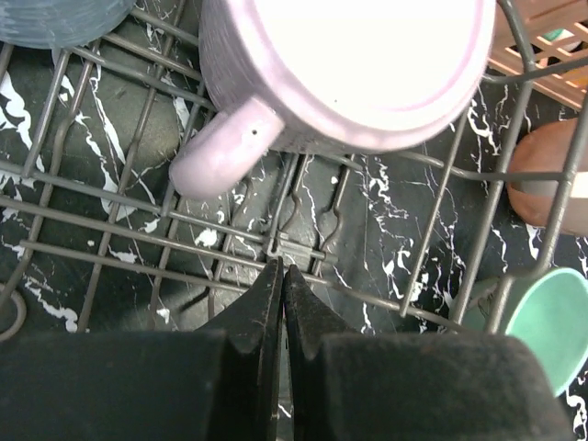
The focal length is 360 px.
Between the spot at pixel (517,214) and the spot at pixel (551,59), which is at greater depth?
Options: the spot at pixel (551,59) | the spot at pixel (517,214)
the spot at pixel (517,214)
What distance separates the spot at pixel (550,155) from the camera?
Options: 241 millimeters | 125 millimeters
241 millimeters
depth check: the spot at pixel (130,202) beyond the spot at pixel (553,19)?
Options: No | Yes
No
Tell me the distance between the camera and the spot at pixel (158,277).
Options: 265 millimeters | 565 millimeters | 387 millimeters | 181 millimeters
181 millimeters
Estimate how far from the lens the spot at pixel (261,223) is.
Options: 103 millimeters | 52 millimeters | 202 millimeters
202 millimeters
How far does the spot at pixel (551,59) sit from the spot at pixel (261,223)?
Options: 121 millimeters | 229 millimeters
229 millimeters
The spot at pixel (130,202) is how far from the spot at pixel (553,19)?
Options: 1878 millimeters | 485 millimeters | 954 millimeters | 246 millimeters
246 millimeters
